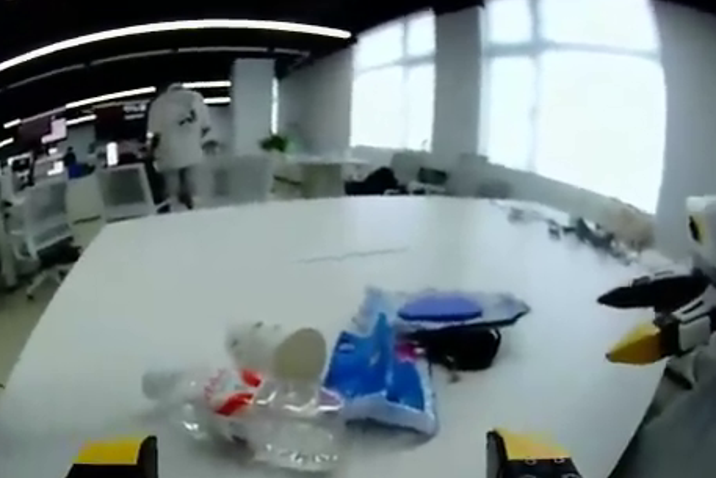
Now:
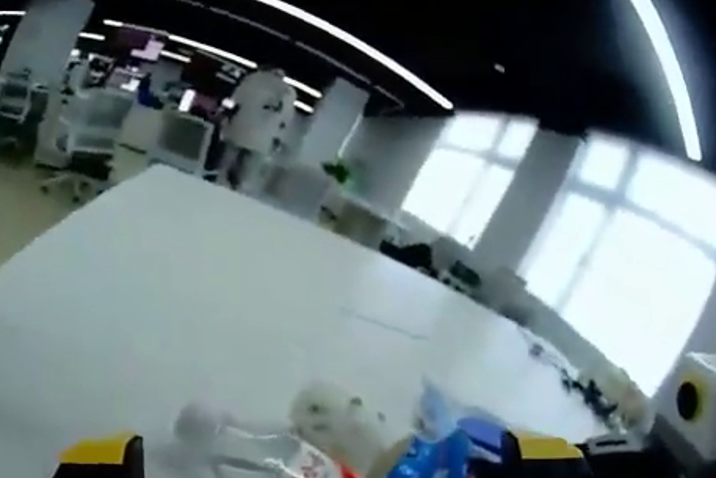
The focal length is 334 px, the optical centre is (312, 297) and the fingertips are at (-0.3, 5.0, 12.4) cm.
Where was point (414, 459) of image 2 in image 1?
[353, 353]
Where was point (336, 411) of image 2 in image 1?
[243, 337]
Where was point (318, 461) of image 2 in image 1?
[223, 372]
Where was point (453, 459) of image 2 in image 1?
[383, 341]
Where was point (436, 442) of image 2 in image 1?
[370, 333]
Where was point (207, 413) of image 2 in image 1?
[161, 374]
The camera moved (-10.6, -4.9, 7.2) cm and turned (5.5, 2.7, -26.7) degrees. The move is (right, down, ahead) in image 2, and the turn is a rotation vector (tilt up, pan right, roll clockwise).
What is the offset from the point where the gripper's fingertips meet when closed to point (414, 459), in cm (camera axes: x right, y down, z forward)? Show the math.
Same point in image 1: (353, 353)
Lens distortion: too large to triangulate
Depth by eye ~ 27.4 cm
Right of the camera ~ 9.4 cm
Down from the camera ~ 15.1 cm
From the fingertips = (right, down, depth) - fingertips = (9.4, 15.1, 27.4) - (-0.3, 5.0, 12.4) = (9.7, 10.1, 15.0) cm
Would the fingertips close on that exact spot? no
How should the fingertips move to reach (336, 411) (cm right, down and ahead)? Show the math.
Same point in image 1: (243, 337)
Lens distortion: small
Corrected for the turn = (243, 337) rotated by (-5.5, -2.7, 26.7) degrees = (208, 329)
Shift in x = 208 - 336 = -128 px
Pixels from centre = 208 - 312 = -104 px
Depth = (focal length * move right - pixels from centre * move ahead) / shift = (334 * (-10.6) - (-104) * 7.2) / (-128) = (-3540.4 - (-748.8)) / (-128) = -2791.6 / (-128) = 21.8 cm
Right of the camera ~ 1.6 cm
Down from the camera ~ 7.7 cm
From the fingertips = (right, down, depth) - fingertips = (1.6, 7.7, 21.8) - (-0.3, 5.0, 12.4) = (1.9, 2.7, 9.4) cm
Would the fingertips close on that exact spot? no
